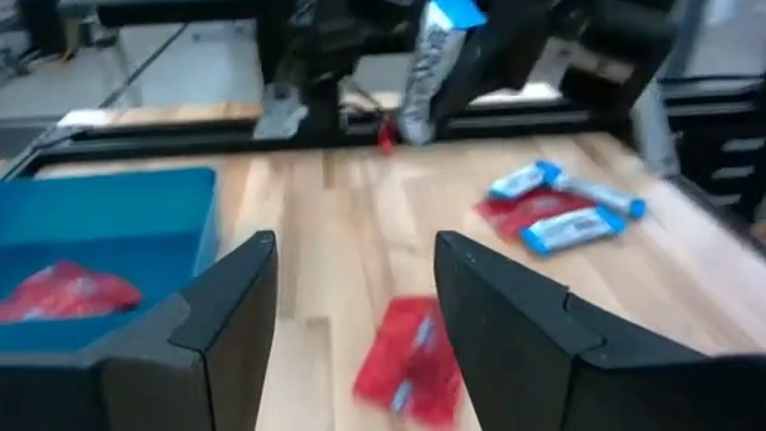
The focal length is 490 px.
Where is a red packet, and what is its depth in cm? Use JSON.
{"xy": [543, 204], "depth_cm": 47.0}
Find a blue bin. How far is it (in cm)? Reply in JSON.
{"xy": [127, 223], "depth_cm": 47.3}
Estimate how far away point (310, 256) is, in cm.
43.7
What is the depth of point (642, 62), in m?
0.242
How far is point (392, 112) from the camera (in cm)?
63.8
